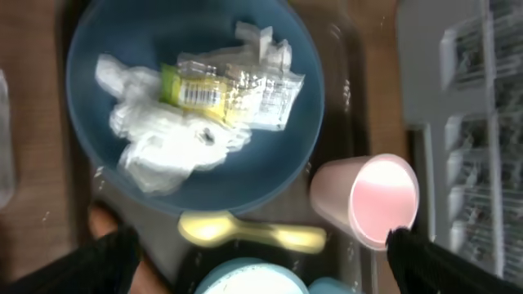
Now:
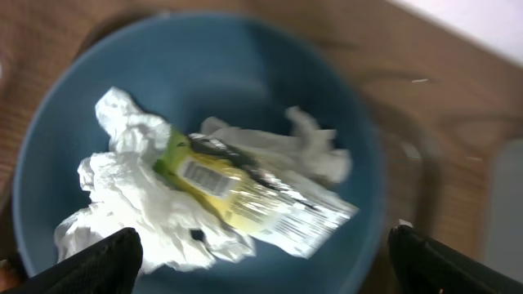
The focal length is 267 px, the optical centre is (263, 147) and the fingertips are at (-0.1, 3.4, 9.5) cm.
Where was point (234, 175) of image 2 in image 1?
[218, 85]
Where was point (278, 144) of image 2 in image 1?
[238, 52]
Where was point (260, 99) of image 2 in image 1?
[210, 24]
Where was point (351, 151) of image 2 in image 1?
[287, 39]
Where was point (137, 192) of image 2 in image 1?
[159, 121]
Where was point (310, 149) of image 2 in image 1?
[261, 47]
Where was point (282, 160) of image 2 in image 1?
[245, 61]
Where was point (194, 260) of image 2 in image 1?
[213, 159]
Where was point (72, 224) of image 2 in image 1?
[126, 161]
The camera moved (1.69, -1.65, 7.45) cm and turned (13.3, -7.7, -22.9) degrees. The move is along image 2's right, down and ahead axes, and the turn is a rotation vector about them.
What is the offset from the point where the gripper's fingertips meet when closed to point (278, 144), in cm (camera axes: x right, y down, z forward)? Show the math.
Match in image 1: (238, 52)
Lens distortion: small, but the shift is too small to rely on once the turn is undone
Depth by eye: about 16.9 cm
Right of the camera = (x - centre x) * depth / focal length = (278 - 263) * 16.9 / 267 = 0.9 cm
Down from the camera = (y - centre y) * depth / focal length = (144 - 147) * 16.9 / 267 = -0.2 cm
Offset = (right, down, depth) - fingertips = (0.9, -0.2, 16.9) - (-0.1, 3.4, 9.5) = (1.0, -3.6, 7.4) cm
Between the fingers? no
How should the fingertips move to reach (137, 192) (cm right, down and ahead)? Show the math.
Match in image 1: (159, 121)
Lens distortion: small
Corrected for the turn = (159, 121) rotated by (-13.3, 7.7, 22.9) degrees = (204, 152)
Disparity in x = 204 - 137 = 67 px
Pixels from centre = 204 - 263 = -59 px
Depth = (focal length * move right - pixels from centre * move ahead) / disparity = (267 * 1.69 - (-59) * 7.45) / 67 = (451.23 - (-439.55)) / 67 = 890.78 / 67 = 13.3 cm
Right of the camera = (x - centre x) * depth / focal length = (137 - 263) * 13.3 / 267 = -6.3 cm
Down from the camera = (y - centre y) * depth / focal length = (192 - 147) * 13.3 / 267 = 2.2 cm
Offset = (right, down, depth) - fingertips = (-6.3, 2.2, 13.3) - (-0.1, 3.4, 9.5) = (-6.2, -1.2, 3.8) cm
Between the fingers? no
